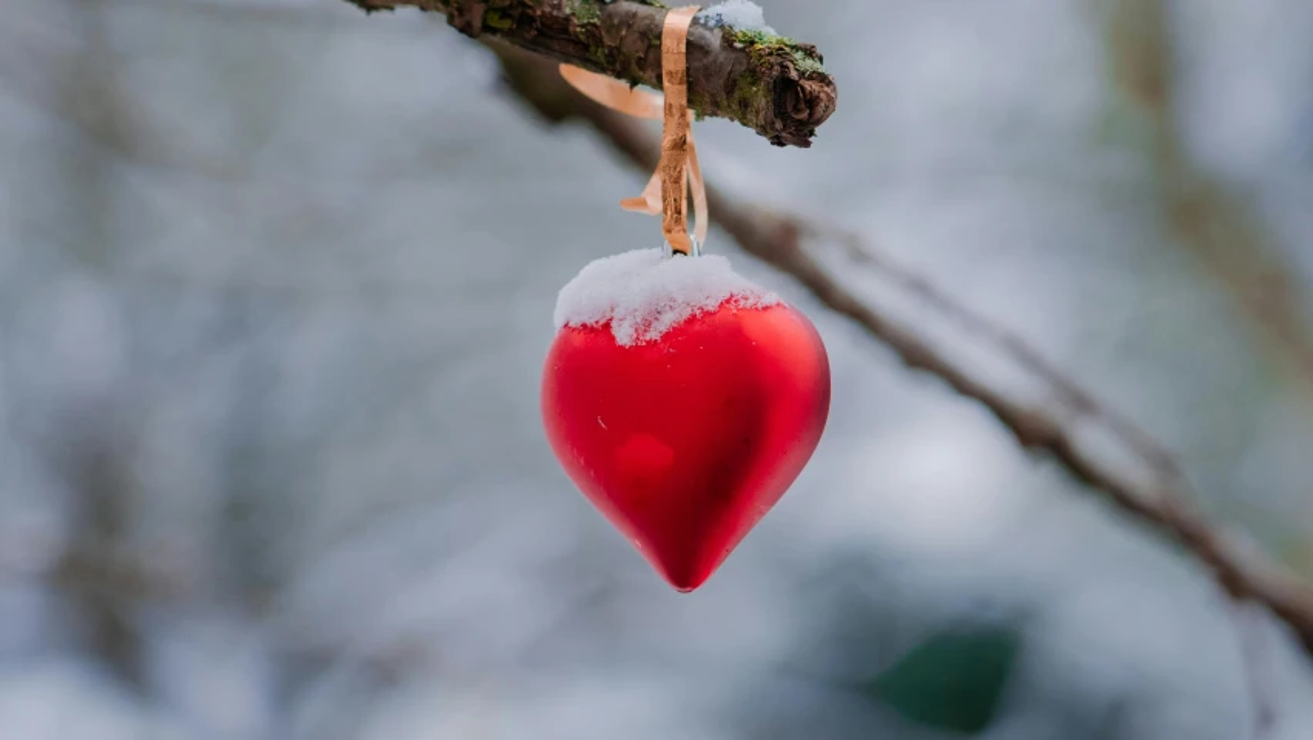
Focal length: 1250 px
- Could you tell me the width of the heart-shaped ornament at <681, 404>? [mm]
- That'd be about 63 millimetres.
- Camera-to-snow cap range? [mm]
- I'd estimate 282 millimetres.
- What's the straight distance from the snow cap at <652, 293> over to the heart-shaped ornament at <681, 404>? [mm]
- Around 27 millimetres.
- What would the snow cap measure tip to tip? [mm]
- It's 50 millimetres long.
